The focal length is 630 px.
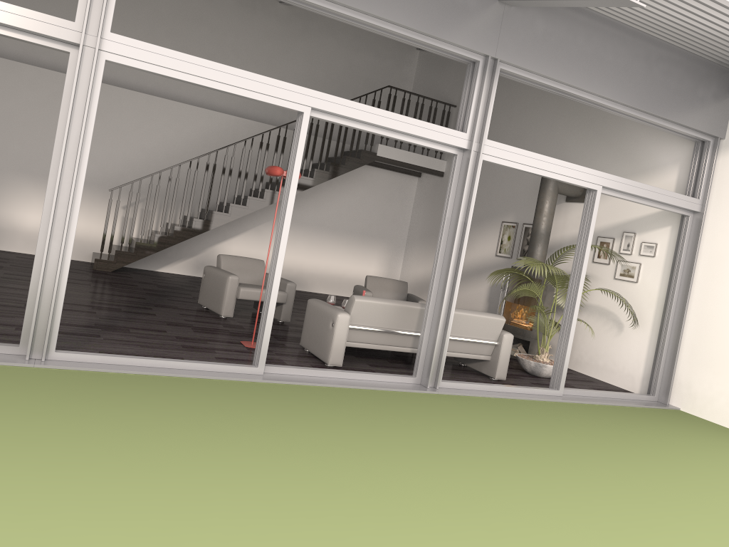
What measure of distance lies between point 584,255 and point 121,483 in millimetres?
5032

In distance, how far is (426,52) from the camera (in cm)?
1374

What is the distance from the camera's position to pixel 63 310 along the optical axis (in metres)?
6.34

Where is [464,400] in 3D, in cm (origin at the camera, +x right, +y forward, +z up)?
(89, 560, -135)

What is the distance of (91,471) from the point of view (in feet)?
9.44

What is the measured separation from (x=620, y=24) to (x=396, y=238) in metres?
7.40

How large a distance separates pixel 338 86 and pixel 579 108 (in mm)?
5693

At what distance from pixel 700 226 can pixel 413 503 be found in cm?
546

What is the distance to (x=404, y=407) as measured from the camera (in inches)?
196

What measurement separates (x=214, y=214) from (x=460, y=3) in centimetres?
625

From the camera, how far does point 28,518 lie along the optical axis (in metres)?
2.39

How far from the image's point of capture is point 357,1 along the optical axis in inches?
200

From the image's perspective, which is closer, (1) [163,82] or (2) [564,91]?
(2) [564,91]

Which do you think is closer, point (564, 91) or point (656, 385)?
point (564, 91)

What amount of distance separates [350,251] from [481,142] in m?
7.19

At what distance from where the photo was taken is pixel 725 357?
21.9 ft

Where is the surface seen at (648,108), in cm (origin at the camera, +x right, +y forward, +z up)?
(294, 654, 145)

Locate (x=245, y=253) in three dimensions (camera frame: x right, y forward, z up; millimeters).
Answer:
(-2236, 11829, -91)

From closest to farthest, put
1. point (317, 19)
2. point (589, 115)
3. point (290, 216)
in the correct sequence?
1. point (290, 216)
2. point (589, 115)
3. point (317, 19)

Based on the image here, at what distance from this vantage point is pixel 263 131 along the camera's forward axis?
11.8m

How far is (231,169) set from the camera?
1058 centimetres

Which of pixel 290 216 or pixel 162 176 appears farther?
pixel 162 176

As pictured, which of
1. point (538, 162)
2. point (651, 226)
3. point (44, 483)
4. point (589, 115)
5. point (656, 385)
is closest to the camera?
point (44, 483)
